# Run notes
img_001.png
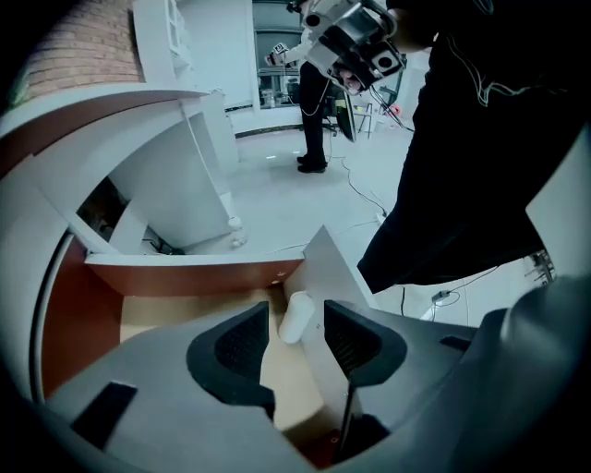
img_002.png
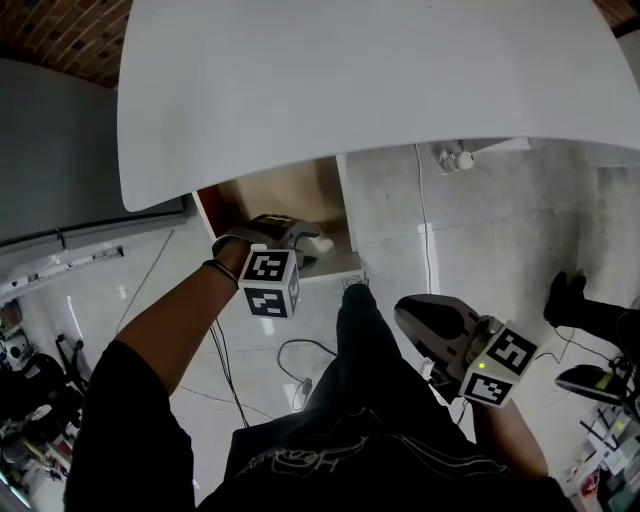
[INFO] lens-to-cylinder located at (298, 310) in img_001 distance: 7.3 inches.
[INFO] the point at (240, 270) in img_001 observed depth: 7.0 inches.
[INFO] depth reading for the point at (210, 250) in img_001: 32.7 inches.
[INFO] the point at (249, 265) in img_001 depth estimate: 6.9 inches.
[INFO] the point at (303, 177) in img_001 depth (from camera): 47.7 inches.
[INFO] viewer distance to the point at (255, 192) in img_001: 44.0 inches.
